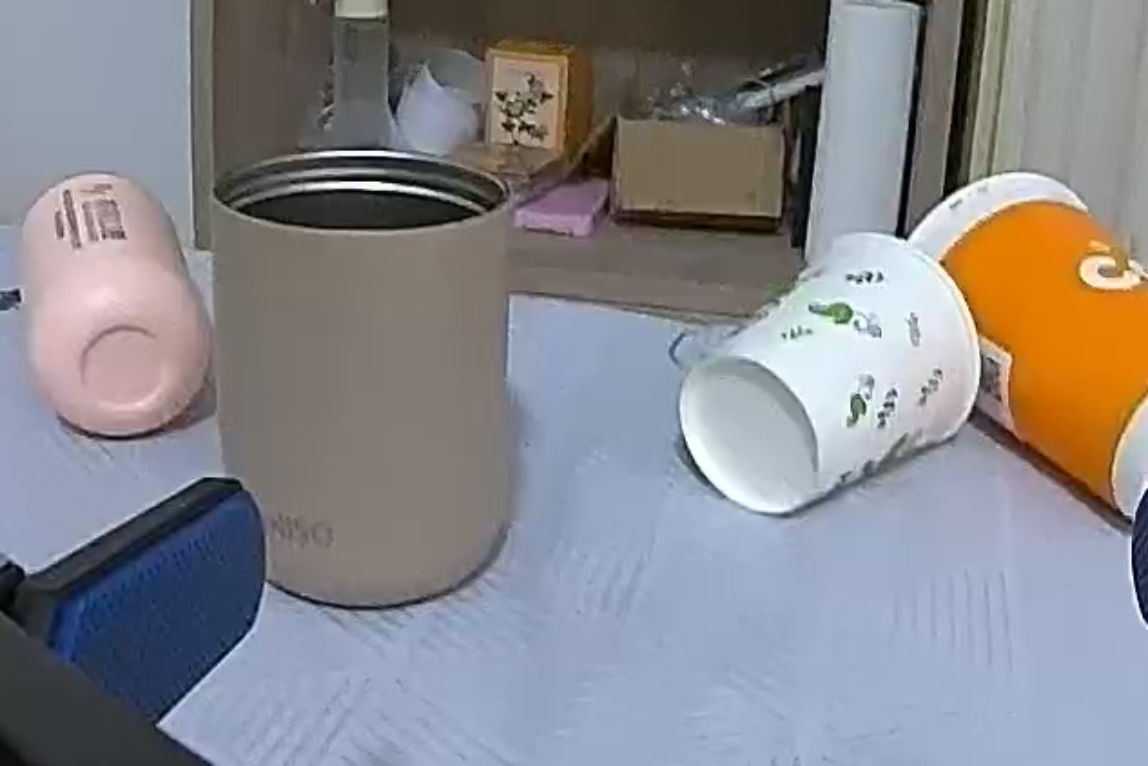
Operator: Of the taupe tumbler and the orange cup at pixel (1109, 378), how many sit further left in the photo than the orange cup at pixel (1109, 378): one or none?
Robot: one
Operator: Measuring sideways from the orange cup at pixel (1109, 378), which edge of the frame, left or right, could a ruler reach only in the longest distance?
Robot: left
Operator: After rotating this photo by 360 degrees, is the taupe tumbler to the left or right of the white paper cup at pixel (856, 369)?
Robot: left
